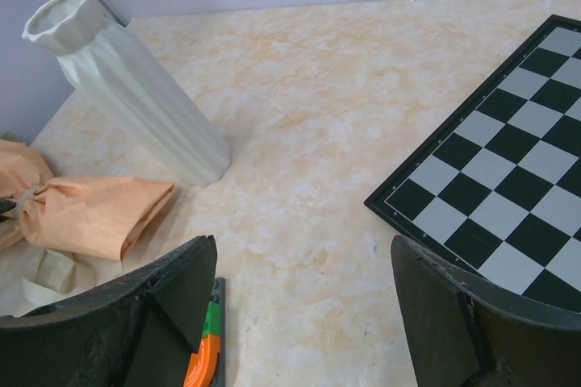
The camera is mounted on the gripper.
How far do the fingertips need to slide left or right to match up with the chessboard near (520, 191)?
7.7 inches to the right
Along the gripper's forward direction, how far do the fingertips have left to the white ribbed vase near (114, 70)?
8.5 inches
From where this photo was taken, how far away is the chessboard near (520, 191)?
12.4 inches
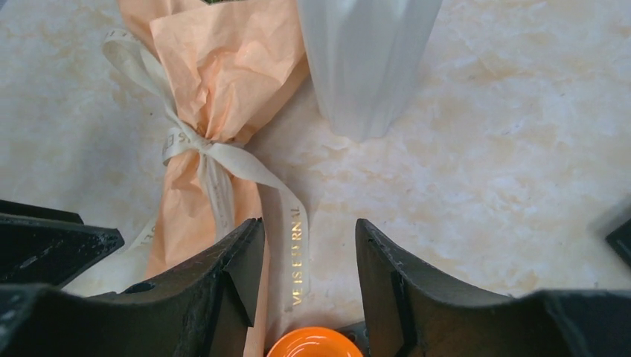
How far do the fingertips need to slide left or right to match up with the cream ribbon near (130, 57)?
6.7 inches to the left
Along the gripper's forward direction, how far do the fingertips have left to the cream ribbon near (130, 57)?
7.9 inches
